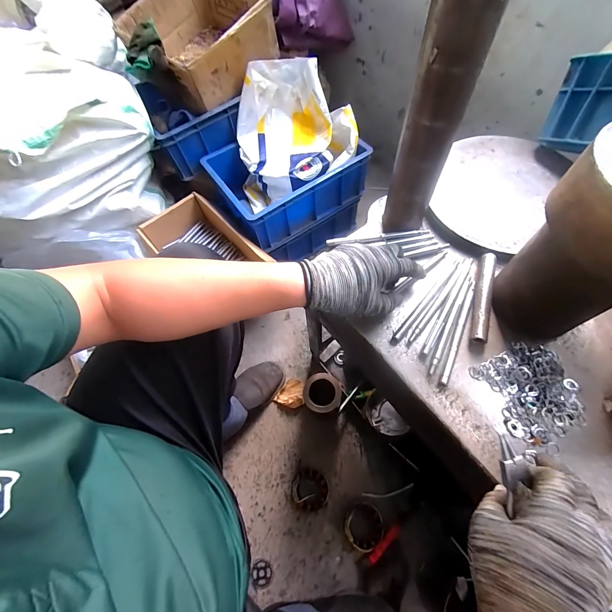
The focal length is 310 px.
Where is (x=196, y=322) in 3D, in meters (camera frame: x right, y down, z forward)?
(-0.136, 0.020, 0.384)

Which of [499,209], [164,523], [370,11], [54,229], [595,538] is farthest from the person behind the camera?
[370,11]

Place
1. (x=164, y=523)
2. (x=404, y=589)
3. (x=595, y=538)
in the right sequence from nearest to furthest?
(x=595, y=538)
(x=164, y=523)
(x=404, y=589)

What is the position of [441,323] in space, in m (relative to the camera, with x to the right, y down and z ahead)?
(0.185, 0.024, 0.422)

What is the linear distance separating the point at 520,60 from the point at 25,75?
3.559 feet

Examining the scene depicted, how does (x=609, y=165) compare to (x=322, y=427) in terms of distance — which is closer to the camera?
(x=609, y=165)

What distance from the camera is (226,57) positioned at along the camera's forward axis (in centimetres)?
73.5

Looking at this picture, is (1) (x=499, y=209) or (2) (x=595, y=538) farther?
(1) (x=499, y=209)

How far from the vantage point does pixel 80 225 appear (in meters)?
0.772

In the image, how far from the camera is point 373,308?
1.256 ft

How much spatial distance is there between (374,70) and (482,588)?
128.6 centimetres

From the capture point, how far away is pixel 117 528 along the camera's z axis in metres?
0.276

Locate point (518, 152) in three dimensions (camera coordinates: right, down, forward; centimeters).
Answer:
(37.5, -27.2, 54.5)

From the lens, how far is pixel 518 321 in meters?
0.421

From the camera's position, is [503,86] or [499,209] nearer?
[499,209]

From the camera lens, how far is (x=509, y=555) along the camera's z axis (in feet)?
0.808

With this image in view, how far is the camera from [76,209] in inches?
29.36

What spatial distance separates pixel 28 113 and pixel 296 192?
1.824 feet

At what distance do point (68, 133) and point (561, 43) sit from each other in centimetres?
109.7

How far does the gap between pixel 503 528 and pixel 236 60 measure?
1.004 metres

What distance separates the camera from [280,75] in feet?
2.686

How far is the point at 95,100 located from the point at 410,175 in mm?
705

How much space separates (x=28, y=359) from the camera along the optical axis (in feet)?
0.894
